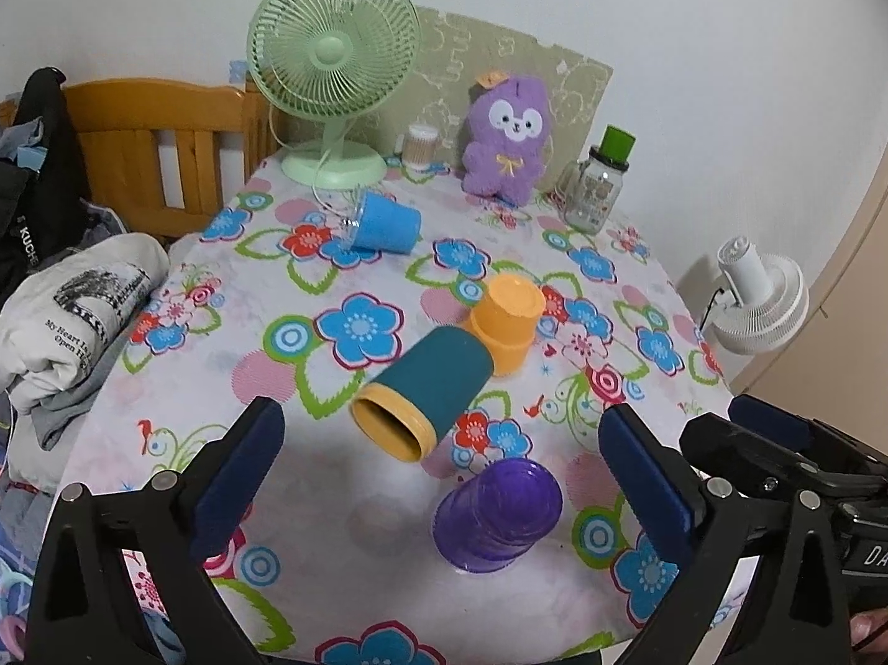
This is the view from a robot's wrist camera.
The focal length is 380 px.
(1) I'm trying to tell which is farther from the camera, the blue cup at (386, 223) or the white fan at (757, 302).
Solution: The white fan, by depth.
(2) Tell me if the blue cup at (386, 223) would slide into a 60 mm opening without touching the sides.
Solution: nope
(3) Need depth of the green cap at (616, 143) from the camera.
Solution: 526 mm, roughly.
(4) What's nearer the camera in this picture, the green desk fan at (332, 63) or the small jar at (419, 146)?
Solution: The green desk fan sits closer.
(5) Can the hand, opened 40 mm, get around the teal cup at (428, 386)?
Solution: nope
